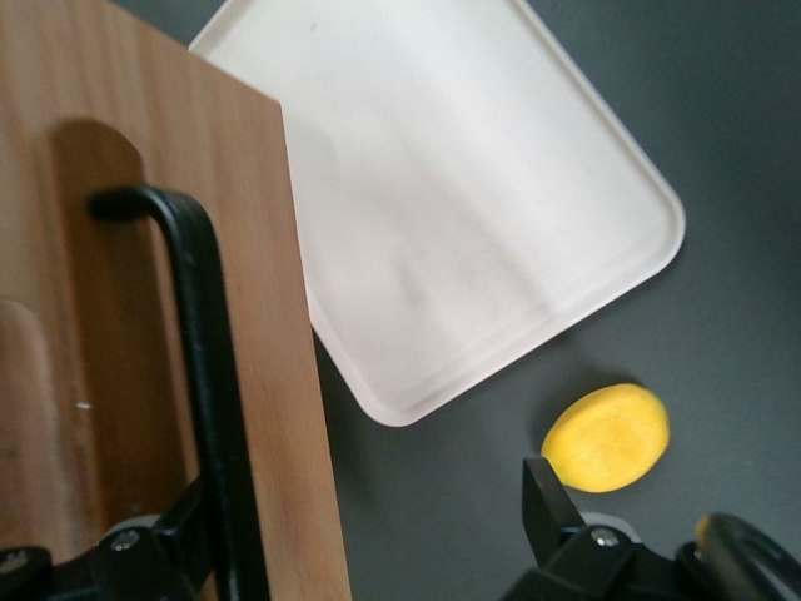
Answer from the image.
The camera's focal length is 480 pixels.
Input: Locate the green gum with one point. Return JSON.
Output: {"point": null}
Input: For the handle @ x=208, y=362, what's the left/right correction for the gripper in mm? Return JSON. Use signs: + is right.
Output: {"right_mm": -40}
